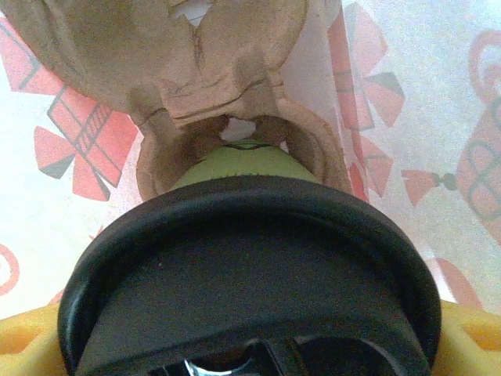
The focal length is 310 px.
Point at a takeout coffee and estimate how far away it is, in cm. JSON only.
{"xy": [250, 274], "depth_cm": 5.9}
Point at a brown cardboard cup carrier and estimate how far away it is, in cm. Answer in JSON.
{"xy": [196, 78], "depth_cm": 14.6}
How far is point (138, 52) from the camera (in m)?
0.15
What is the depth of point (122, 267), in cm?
7.1
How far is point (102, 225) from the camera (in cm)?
20.8
